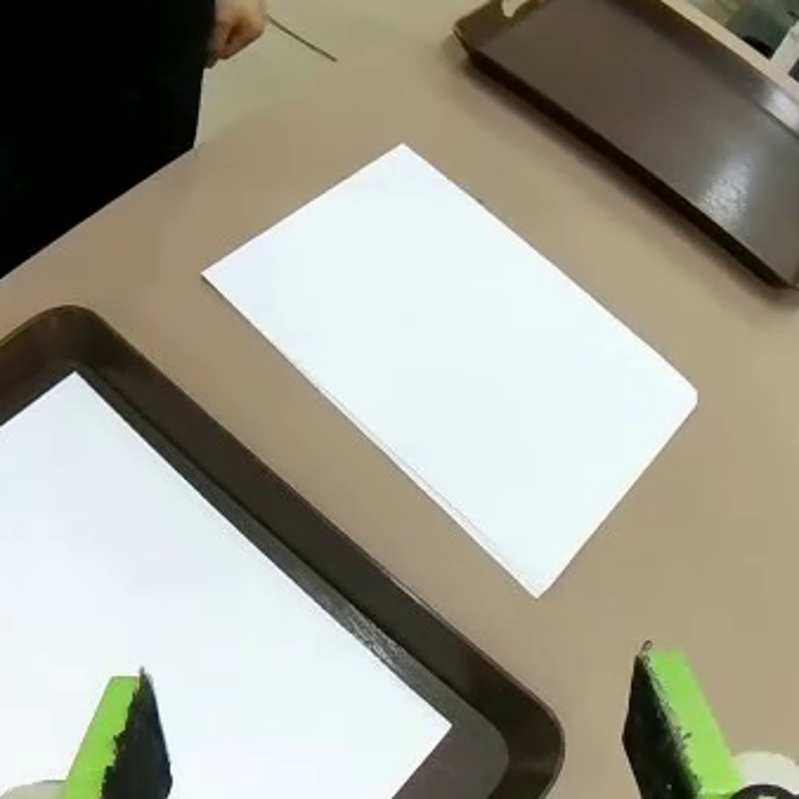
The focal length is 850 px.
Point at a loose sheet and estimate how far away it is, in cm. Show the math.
Location: (459, 348)
Endpoints: (313, 201), (621, 499)
Apparent span = √((621 - 313)² + (499 - 201)²) = 429 px
True span ≈ 29.8 cm
Distance = focal length × true span / apparent span = 850 × 29.8 / 429 = 59.0 cm
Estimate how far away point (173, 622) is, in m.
0.439
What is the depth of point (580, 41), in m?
0.768
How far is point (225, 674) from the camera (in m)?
0.432
